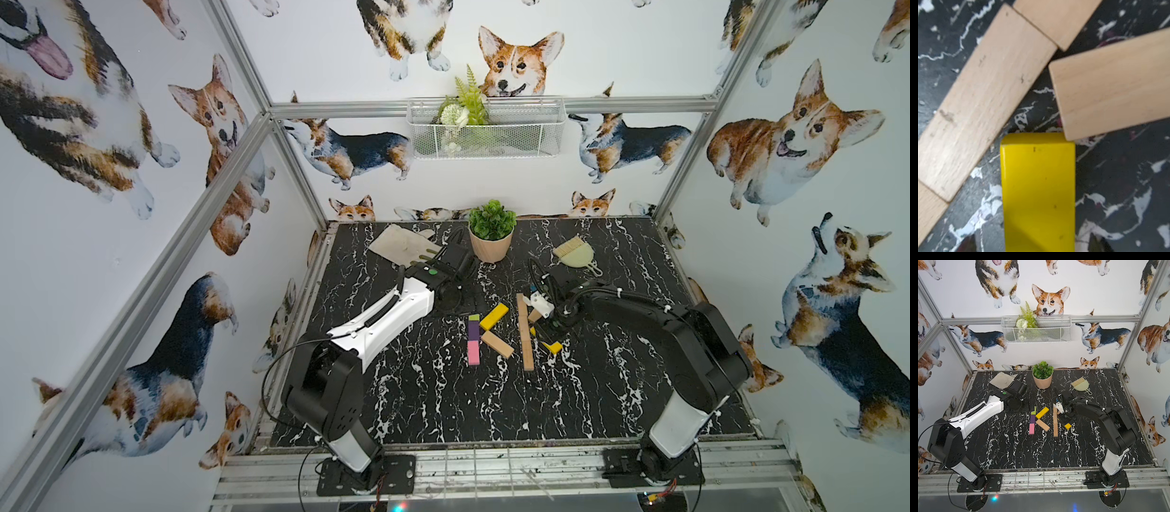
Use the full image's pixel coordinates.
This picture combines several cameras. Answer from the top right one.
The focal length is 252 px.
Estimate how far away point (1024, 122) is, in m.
0.113
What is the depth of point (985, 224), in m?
0.123
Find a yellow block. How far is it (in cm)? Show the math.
Pixel: (1038, 189)
Edges: (1004, 230), (1075, 230)
Apparent size = 1075 - 1004 = 71 px
Physical size: about 2.7 cm
Depth = focal length * physical size / apparent size = 252 * 2.7 / 71 = 9.6 cm
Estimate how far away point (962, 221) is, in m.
0.123
